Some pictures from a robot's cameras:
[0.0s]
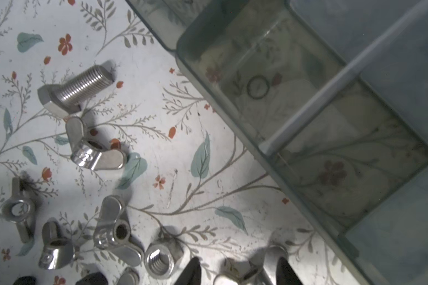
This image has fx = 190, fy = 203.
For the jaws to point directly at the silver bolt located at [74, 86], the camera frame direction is up.
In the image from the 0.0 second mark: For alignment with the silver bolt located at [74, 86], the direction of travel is left.
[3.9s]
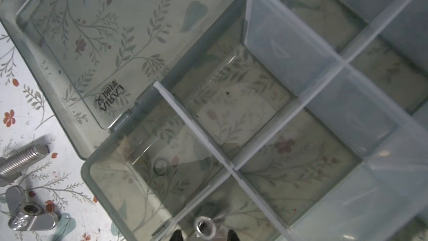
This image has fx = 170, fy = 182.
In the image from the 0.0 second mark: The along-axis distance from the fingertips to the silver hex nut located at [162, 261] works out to 29 millimeters.
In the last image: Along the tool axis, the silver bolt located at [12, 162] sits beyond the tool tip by 74 millimeters.
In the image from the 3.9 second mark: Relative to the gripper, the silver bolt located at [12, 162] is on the left.
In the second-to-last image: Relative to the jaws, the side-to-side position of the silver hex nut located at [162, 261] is 54 millimeters left.
